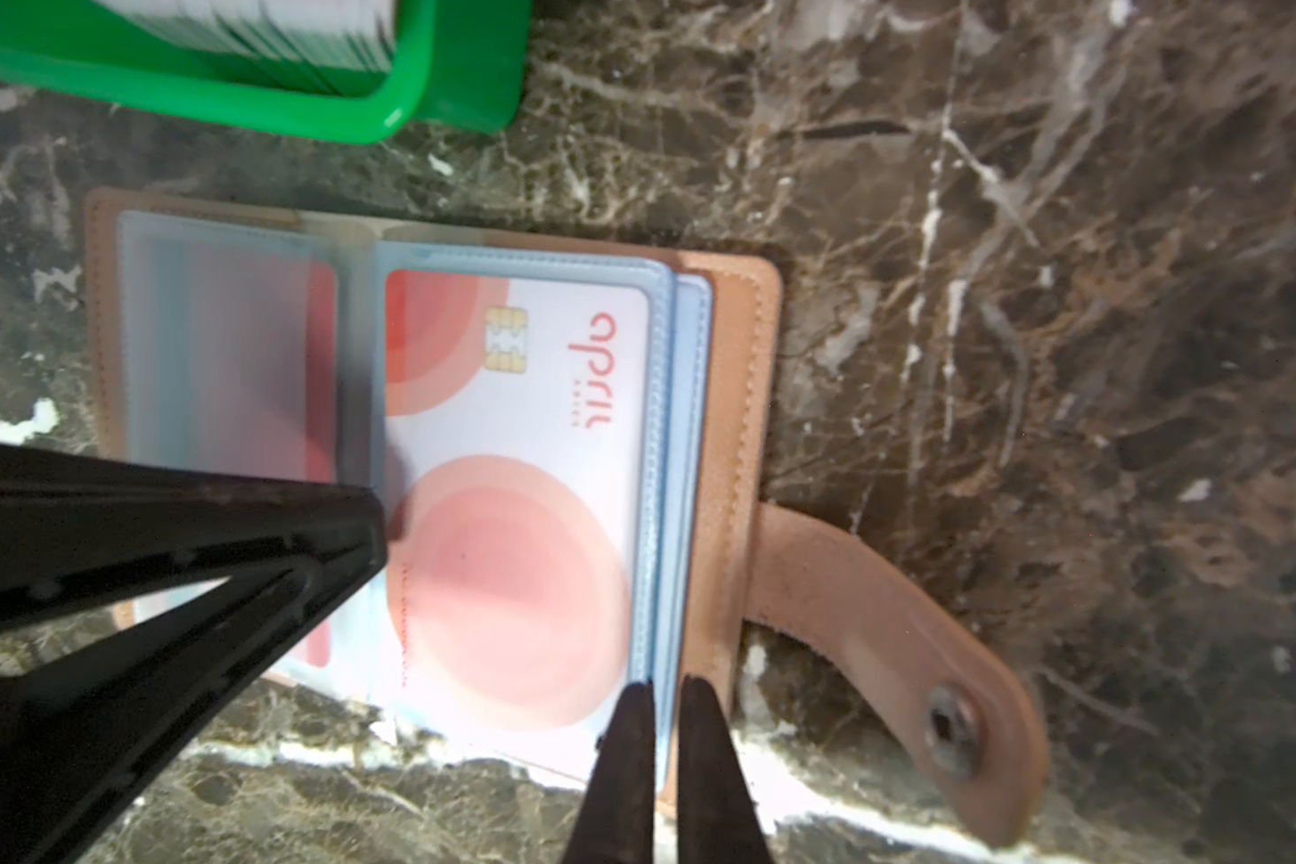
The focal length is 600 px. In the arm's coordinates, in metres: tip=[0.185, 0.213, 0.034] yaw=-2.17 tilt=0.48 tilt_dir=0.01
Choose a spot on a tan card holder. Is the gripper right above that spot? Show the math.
Tan card holder: at (783, 571)
Where the gripper would land: (689, 651)
Gap right in the picture: about 0.016 m
Gap up in the picture: about 0.015 m
Picture right, in the arm's axes = (cos(yaw), sin(yaw)) = (cos(-2.17), sin(-2.17)) = (-0.564, -0.826)
Picture up, in the arm's axes = (-sin(yaw), cos(yaw)) = (0.826, -0.564)
Move = gap right * picture right + gap up * picture up = 0.016 * (-0.564, -0.826) + 0.015 * (0.826, -0.564) = (0.003, -0.022) m
New position = tip + move = (0.185, 0.213) + (0.003, -0.022) = (0.188, 0.191) m
Length of the move = sqrt(0.003^2 + (-0.022)^2) = 0.022 m
Lined up (within 0.02 m)? 0.022 >= 0.02, so no
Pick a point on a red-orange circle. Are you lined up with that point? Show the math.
Red-orange circle: at (509, 593)
Where the gripper would land: (689, 651)
Gap right in the picture: about -0.035 m
Gap up in the picture: about 0.007 m
Picture right, in the arm's axes = (cos(yaw), sin(yaw)) = (cos(-2.17), sin(-2.17)) = (-0.564, -0.826)
Picture up, in the arm's axes = (-sin(yaw), cos(yaw)) = (0.826, -0.564)
Move = gap right * picture right + gap up * picture up = -0.035 * (-0.564, -0.826) + 0.007 * (0.826, -0.564) = (0.026, 0.025) m
New position = tip + move = (0.185, 0.213) + (0.026, 0.025) = (0.211, 0.238) m
Length of the move = sqrt(0.026^2 + 0.025^2) = 0.036 m
Lined up (within 0.02 m)? 0.036 >= 0.02, so no
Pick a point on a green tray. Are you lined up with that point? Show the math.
Green tray: at (40, 36)
Where the gripper would land: (689, 651)
Gap right in the picture: about -0.105 m
Gap up in the picture: about 0.102 m
Picture right, in the arm's axes = (cos(yaw), sin(yaw)) = (cos(-2.17), sin(-2.17)) = (-0.564, -0.826)
Picture up, in the arm's axes = (-sin(yaw), cos(yaw)) = (0.826, -0.564)
Move = gap right * picture right + gap up * picture up = -0.105 * (-0.564, -0.826) + 0.102 * (0.826, -0.564) = (0.143, 0.029) m
New position = tip + move = (0.185, 0.213) + (0.143, 0.029) = (0.328, 0.242) m
Length of the move = sqrt(0.143^2 + 0.029^2) = 0.146 m
Lined up (within 0.02 m)? 0.146 >= 0.02, so no
